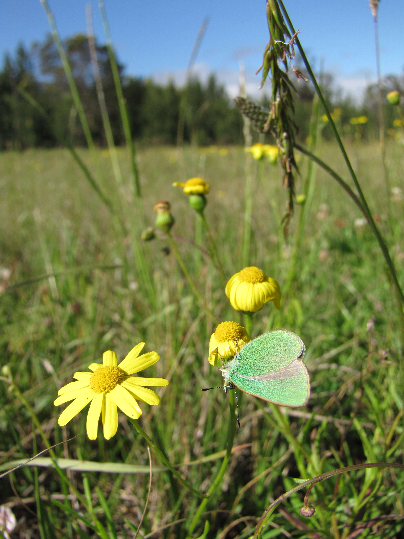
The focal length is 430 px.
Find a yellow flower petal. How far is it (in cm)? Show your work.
Location: (147, 381)
Endpoints: (122, 382), (168, 382)
Apparent size = 168 - 122 = 46 px
Physical size ≈ 1.0 cm
Distance = focal length × physical size / apparent size = 430 × 1.0 / 46 = 9.3 cm
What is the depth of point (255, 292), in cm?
10.4
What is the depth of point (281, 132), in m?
0.096
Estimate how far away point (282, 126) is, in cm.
9.5
